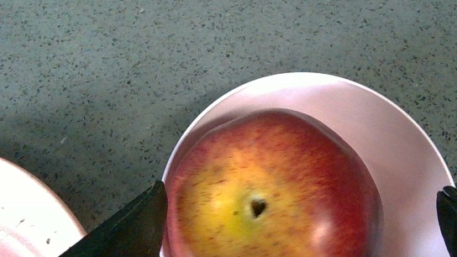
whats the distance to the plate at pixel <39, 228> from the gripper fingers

12.8 centimeters

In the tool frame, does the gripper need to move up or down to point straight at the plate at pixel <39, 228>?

down

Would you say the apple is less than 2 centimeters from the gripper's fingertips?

yep

